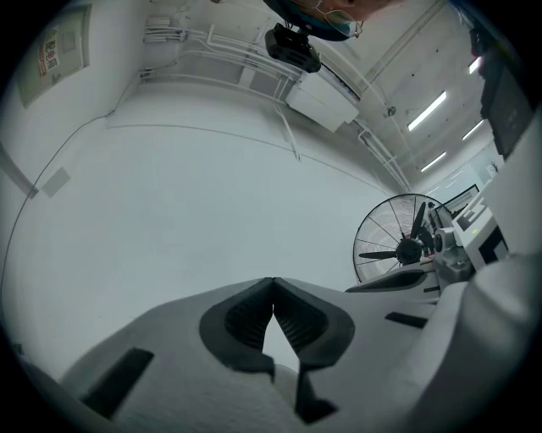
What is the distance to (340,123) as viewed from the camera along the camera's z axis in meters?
1.63

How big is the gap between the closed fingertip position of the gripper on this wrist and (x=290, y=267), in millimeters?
576

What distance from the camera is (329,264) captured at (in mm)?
761

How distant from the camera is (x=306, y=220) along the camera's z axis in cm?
84.3

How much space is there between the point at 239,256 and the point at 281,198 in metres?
0.46

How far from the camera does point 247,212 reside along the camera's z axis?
0.67m

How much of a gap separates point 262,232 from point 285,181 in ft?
1.53

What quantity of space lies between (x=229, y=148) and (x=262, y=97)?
129.4cm

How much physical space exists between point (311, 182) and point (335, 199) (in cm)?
31.1

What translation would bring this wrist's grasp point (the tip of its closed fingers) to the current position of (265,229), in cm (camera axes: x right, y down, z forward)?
(-4.2, 1.9, 56.4)

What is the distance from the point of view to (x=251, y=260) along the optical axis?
0.57m

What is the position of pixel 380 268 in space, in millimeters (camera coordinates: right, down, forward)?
(815, 395, 750)

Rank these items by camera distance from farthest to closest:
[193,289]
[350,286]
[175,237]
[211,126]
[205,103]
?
1. [205,103]
2. [211,126]
3. [350,286]
4. [175,237]
5. [193,289]

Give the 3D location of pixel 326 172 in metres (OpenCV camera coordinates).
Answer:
(0.603, -0.478, 1.312)

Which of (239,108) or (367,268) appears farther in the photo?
(239,108)

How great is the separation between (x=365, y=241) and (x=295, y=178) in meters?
0.75

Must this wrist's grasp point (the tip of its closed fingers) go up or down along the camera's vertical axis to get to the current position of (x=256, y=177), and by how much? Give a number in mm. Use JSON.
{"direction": "up", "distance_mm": 309}

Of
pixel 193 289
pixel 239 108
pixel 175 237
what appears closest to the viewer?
pixel 193 289

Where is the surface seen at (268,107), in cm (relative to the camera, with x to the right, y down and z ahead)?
(-5.5, -156.7, 152.4)

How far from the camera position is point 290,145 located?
1.23m

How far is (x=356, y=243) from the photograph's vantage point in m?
0.91

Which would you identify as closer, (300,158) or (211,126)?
(211,126)

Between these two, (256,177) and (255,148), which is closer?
(256,177)

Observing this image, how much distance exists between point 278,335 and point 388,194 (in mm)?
3674

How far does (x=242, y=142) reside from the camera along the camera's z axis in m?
0.93

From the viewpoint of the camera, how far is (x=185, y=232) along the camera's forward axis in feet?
1.61

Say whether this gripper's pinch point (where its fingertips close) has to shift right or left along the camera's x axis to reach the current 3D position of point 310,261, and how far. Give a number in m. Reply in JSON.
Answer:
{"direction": "right", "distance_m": 0.217}
